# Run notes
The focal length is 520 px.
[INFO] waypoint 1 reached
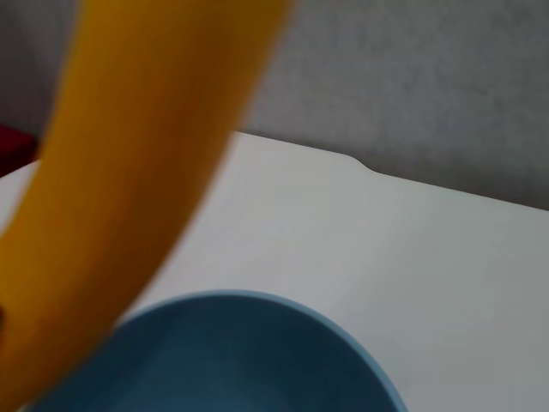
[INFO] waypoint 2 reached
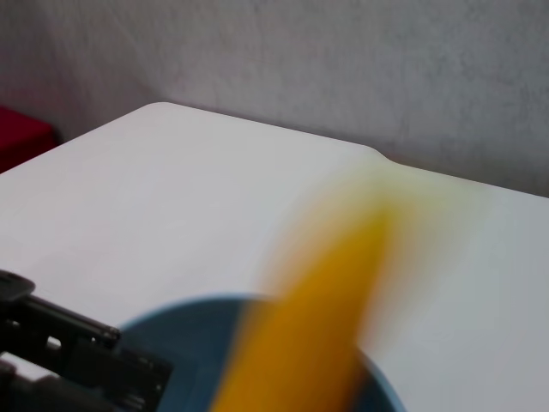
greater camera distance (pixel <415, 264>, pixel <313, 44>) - Pixel <313, 44>
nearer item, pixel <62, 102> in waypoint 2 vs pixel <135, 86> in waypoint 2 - Pixel <135, 86> in waypoint 2
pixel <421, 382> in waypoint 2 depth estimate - 13.6 in
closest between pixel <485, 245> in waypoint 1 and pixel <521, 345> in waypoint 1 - Pixel <521, 345> in waypoint 1
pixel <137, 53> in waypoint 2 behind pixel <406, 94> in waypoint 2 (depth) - 10.6 in
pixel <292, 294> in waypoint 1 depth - 17.3 in
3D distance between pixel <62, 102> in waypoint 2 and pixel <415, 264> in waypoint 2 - 36.4 in
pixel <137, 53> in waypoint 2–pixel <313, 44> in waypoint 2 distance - 14.1 in
